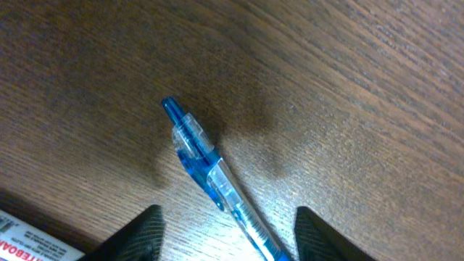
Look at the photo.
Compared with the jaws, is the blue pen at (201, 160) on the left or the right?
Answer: Left.
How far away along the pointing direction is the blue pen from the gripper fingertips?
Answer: About 12 mm.
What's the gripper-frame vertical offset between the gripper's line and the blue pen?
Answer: 19 mm up.
